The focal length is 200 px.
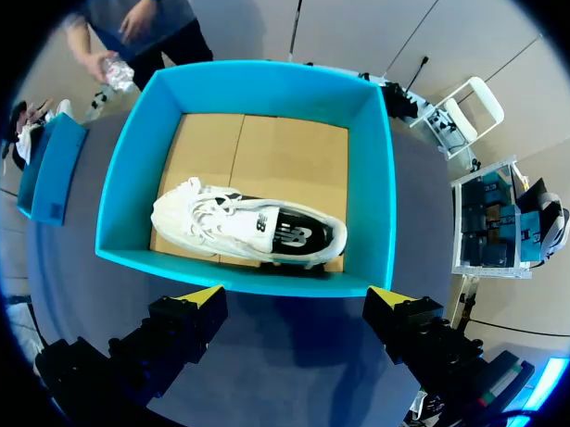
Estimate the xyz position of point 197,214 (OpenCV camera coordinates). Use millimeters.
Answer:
(-112, 1, 233)

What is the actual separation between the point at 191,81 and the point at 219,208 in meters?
0.234

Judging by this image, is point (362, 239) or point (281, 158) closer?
point (362, 239)

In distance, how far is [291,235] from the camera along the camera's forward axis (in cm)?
27.1

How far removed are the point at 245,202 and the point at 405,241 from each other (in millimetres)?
319

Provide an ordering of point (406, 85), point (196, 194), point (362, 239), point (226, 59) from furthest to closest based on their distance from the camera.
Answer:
point (406, 85) → point (226, 59) → point (362, 239) → point (196, 194)

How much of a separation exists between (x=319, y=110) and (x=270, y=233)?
9.89 inches

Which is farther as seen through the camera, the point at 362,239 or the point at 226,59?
the point at 226,59

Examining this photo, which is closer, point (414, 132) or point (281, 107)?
point (281, 107)

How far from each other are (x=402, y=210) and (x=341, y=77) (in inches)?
11.04

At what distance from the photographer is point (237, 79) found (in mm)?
254

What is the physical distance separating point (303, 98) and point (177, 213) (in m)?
0.271

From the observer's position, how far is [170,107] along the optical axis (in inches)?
11.30

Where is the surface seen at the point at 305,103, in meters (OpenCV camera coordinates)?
(0.033, -0.196, 0.305)

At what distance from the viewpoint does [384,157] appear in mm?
220

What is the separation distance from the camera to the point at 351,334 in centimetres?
30.0

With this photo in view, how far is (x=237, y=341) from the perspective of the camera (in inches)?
11.25

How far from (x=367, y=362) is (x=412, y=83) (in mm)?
1997

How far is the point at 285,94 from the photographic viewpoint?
287 millimetres

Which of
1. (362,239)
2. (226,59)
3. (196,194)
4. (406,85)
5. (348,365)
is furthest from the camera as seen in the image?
(406,85)

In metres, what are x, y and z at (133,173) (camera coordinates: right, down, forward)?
(-0.237, -0.063, 0.234)

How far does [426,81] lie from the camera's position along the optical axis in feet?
3.545

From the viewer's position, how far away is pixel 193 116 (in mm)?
341
